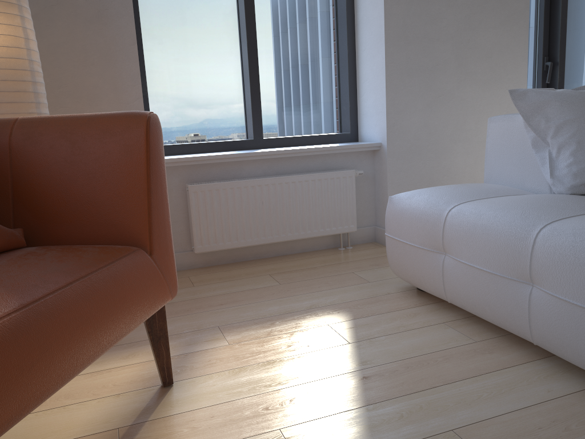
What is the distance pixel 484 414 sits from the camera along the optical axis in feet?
4.16

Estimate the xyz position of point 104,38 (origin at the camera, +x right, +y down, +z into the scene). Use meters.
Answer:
(-0.84, -0.82, 2.28)

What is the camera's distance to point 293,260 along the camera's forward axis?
2780 millimetres

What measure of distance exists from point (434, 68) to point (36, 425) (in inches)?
101

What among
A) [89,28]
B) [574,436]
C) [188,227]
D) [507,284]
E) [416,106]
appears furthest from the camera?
[416,106]

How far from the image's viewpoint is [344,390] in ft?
4.65

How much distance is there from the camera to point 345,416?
129 cm

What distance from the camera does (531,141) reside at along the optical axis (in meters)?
2.03

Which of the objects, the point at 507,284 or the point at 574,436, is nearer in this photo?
the point at 574,436

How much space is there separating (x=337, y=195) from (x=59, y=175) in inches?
68.6

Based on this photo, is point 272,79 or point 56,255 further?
point 272,79

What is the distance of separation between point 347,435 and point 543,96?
1503 mm

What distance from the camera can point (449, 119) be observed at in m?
2.98

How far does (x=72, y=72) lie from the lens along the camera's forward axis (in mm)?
2257

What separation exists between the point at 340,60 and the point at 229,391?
91.3 inches

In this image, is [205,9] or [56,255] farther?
[205,9]

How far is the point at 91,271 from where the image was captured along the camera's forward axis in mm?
1106

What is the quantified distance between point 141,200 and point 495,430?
1042mm

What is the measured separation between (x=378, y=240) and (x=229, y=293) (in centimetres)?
113

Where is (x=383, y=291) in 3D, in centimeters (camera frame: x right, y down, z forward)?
(40, 31, 220)

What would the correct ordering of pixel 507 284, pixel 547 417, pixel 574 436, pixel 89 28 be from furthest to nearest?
1. pixel 89 28
2. pixel 507 284
3. pixel 547 417
4. pixel 574 436

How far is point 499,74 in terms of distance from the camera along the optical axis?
305 centimetres

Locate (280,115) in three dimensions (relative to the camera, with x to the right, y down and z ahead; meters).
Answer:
(-0.07, -0.64, 3.10)
